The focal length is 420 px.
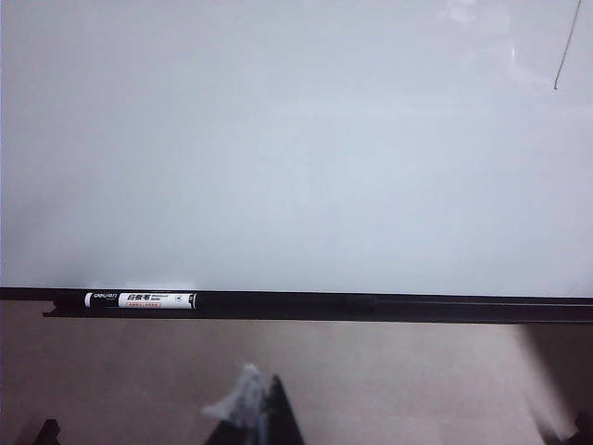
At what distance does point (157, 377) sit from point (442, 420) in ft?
1.708

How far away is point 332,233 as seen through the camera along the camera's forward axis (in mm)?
405

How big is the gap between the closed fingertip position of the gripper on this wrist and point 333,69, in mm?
299

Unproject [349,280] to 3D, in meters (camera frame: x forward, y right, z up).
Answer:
(0.426, 0.046, -0.058)

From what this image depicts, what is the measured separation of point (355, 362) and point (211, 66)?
0.575 metres

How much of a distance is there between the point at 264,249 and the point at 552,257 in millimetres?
287

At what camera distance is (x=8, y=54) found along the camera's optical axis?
33.9 centimetres

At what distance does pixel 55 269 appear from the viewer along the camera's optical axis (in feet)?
1.363

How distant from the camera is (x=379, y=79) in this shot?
13.64 inches

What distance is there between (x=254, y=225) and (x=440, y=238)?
0.181 m

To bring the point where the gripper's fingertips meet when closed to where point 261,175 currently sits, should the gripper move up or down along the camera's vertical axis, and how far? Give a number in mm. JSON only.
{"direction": "up", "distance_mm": 81}

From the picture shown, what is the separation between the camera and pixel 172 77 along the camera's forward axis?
346 mm

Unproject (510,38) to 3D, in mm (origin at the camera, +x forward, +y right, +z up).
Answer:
(329, 160, 144)

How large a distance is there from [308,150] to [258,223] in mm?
85

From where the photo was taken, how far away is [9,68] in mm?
343

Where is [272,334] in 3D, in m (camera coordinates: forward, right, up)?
(0.716, -0.054, -0.188)

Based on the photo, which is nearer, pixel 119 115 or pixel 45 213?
pixel 119 115

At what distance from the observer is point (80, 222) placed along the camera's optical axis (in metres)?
0.398

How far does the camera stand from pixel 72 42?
0.335m

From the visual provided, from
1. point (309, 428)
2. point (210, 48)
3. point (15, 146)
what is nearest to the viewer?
point (210, 48)

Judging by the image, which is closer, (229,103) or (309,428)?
(229,103)

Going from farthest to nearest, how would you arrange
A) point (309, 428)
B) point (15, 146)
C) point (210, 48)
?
1. point (309, 428)
2. point (15, 146)
3. point (210, 48)

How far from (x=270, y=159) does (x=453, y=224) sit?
185 millimetres

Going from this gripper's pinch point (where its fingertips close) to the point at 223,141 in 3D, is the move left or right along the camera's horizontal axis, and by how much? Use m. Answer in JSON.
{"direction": "left", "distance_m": 0.061}

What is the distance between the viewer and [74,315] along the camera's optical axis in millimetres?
396

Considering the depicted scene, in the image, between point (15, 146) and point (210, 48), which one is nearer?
point (210, 48)

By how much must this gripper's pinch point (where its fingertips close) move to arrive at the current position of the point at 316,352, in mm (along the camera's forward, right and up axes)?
(637, 30, -187)
